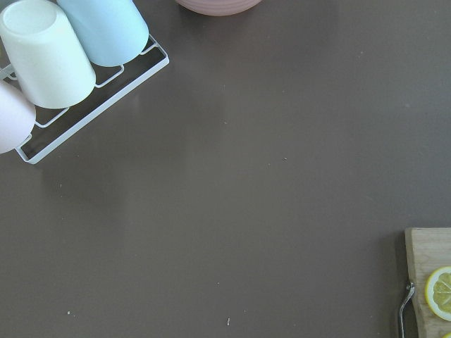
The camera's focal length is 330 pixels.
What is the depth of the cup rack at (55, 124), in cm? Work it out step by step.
True size ≈ 23.0 cm
Opposite edges: (16, 150), (158, 43)
Apparent size = √((158 − 16)² + (150 − 43)²) = 178 px
Depth = focal length × true size ÷ apparent size = 330 × 23.0 ÷ 178 = 42.6 cm
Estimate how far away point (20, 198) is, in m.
0.41
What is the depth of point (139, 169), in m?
0.42
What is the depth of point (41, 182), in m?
0.41
